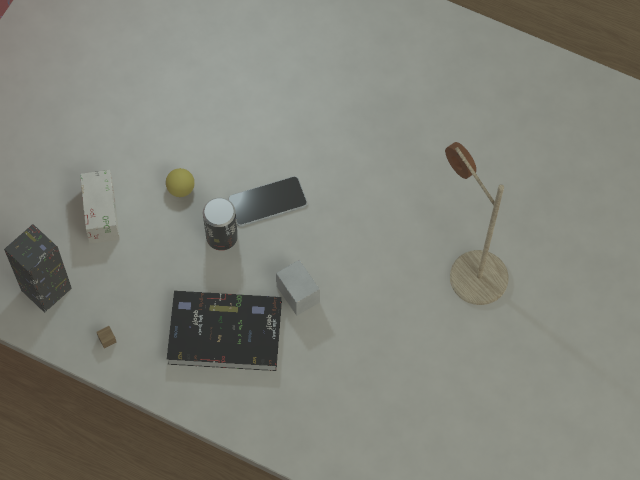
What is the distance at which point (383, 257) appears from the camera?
10.776 feet

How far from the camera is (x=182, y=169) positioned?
330.8cm

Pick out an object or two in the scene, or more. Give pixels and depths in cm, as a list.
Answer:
- ball [180, 182]: 329.0 cm
- box [99, 206]: 325.2 cm

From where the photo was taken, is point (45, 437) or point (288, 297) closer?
point (288, 297)

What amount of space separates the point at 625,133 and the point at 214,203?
90.8 centimetres

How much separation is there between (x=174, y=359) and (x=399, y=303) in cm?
47.2

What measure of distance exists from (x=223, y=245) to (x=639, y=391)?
2.918 feet

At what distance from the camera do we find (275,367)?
3171 millimetres

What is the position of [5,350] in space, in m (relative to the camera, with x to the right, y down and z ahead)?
(-0.807, 0.284, 4.074)

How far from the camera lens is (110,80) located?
3458 mm

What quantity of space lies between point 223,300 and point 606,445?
32.02 inches

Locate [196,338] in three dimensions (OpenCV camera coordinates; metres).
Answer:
(-0.247, 0.197, 3.175)

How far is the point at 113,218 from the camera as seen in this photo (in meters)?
3.240

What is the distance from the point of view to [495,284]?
3246mm

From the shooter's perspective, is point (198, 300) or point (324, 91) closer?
point (198, 300)

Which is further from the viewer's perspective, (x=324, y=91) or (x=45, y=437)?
(x=45, y=437)

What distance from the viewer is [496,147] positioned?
11.140 feet

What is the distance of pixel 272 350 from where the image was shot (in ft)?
10.385
